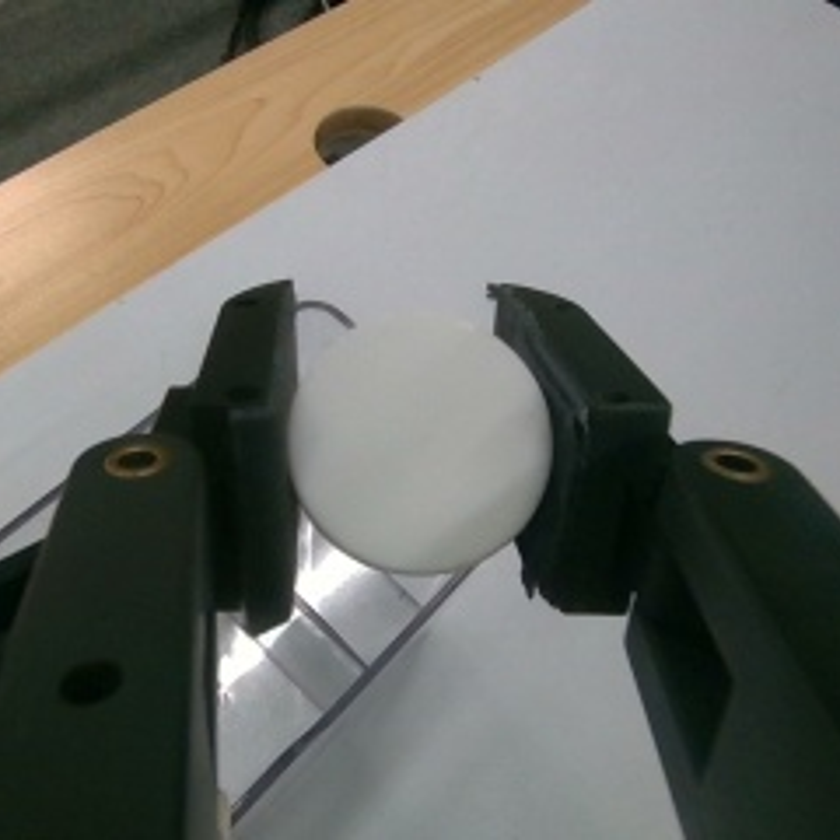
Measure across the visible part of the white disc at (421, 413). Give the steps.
Actual size ≈ 3.1 cm
Edges: (421, 320), (421, 572)
Size in pixels = 572 - 320 = 252 px
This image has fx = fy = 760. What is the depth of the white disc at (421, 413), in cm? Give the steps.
Distance = focal length * actual size / size in pixels = 760 * 3.1 / 252 = 9.3 cm
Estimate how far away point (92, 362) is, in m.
0.263
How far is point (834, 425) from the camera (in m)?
0.271
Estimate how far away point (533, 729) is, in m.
0.215
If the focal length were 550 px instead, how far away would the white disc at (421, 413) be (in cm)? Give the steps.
Distance = focal length * actual size / size in pixels = 550 * 3.1 / 252 = 6.8 cm
